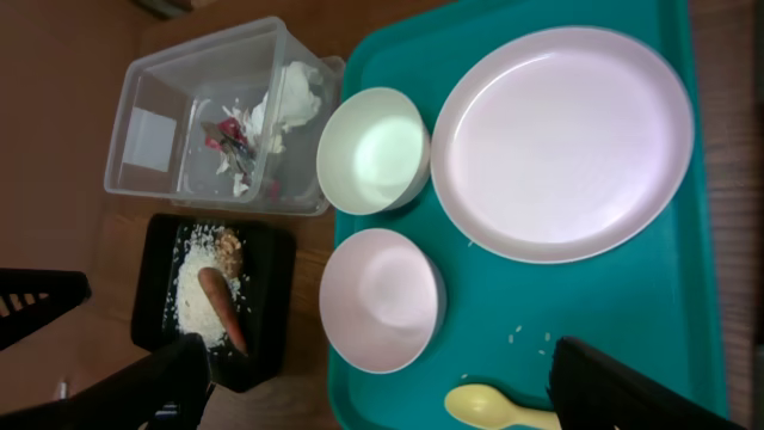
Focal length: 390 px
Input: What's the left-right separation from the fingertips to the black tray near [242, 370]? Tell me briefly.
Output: Roughly 0.162 metres left for the black tray.
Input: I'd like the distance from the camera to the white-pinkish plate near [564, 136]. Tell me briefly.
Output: Its depth is about 0.308 metres.
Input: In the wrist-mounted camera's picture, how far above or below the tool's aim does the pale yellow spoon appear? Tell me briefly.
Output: Estimate: 0.193 metres down.
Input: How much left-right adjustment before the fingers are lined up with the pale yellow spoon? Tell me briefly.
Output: It's 0.079 metres right.
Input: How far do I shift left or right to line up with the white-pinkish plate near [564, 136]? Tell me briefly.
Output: For the white-pinkish plate near [564, 136]: 0.147 metres right.
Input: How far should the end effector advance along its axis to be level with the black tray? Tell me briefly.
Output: The black tray is 0.265 metres ahead.
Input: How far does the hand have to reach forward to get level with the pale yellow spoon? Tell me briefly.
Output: That'd be 0.142 metres.
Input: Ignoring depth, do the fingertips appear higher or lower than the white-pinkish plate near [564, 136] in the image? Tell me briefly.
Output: In the image, the fingertips appear lower than the white-pinkish plate near [564, 136].
